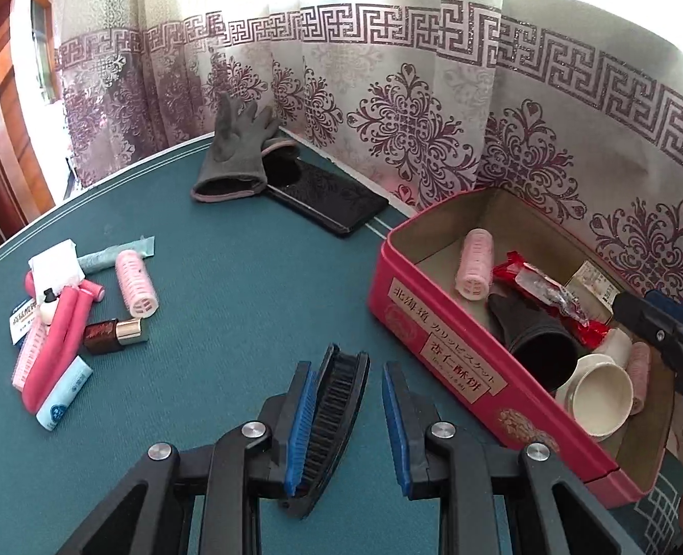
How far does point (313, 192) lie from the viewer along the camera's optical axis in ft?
1.086

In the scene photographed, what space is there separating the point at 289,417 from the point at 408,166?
351mm

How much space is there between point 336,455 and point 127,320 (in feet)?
0.608

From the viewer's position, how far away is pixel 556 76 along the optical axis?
6.58 inches

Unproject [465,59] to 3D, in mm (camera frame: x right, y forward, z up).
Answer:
(86, 170, 155)

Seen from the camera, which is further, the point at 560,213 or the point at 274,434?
the point at 560,213

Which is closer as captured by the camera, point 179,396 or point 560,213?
point 179,396

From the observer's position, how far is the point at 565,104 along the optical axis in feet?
0.575

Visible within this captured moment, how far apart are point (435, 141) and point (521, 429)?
227 mm

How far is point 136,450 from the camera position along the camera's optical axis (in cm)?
15.3

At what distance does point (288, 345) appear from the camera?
21.6cm

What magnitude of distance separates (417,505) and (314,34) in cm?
45.0

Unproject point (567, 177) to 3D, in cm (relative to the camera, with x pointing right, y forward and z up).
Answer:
(19.4, 21.0, 8.9)

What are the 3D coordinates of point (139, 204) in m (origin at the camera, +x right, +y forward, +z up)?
(-0.258, 0.332, 0.095)

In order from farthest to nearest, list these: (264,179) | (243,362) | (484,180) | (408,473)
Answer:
(264,179), (484,180), (243,362), (408,473)

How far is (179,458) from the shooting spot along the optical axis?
66mm

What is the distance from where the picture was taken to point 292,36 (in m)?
0.354

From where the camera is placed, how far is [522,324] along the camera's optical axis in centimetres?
18.4

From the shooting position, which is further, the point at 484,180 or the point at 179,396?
the point at 484,180

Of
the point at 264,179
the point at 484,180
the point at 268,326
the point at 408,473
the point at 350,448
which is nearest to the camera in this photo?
the point at 408,473

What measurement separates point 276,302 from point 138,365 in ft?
0.404

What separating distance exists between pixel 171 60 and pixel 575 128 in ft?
1.849

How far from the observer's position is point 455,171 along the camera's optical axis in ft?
0.808
